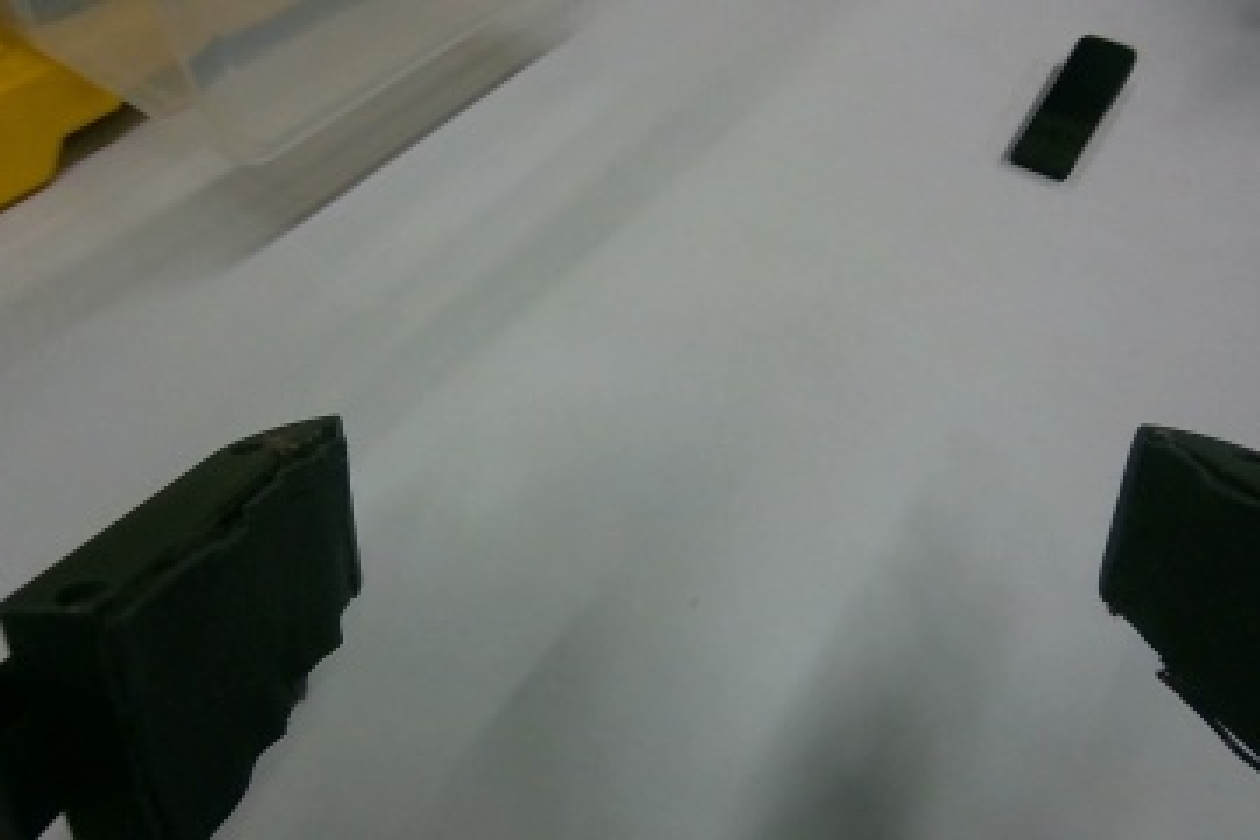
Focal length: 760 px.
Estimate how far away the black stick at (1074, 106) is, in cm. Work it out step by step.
Real span ≈ 1.6 cm
Endpoints: (1047, 90), (1098, 121)
Apparent span = √((1098 - 1047)² + (121 - 90)²) = 60 px
Distance from the camera = focal length · real span / apparent span = 760 · 1.6 / 60 = 20.3 cm
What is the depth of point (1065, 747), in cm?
12.3
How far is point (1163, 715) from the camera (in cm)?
12.6
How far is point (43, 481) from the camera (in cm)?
14.2
